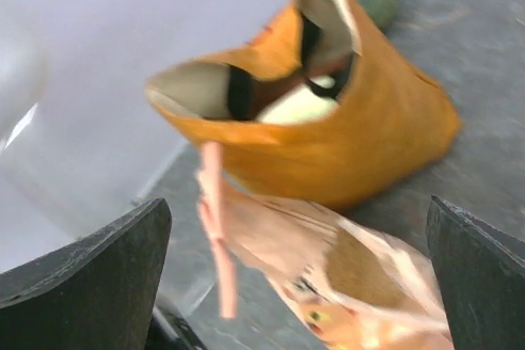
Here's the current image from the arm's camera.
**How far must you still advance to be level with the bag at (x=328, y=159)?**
around 7.4 inches

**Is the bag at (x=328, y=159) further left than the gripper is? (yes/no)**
no

